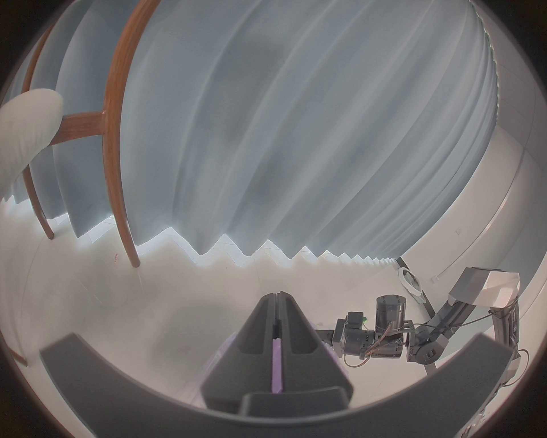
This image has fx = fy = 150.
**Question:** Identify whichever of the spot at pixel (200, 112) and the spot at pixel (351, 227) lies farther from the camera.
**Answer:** spot at pixel (351, 227)

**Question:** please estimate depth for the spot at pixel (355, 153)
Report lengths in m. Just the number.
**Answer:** 0.412

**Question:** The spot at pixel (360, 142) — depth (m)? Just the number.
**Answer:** 0.393

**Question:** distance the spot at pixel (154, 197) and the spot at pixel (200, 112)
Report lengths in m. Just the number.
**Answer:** 0.238

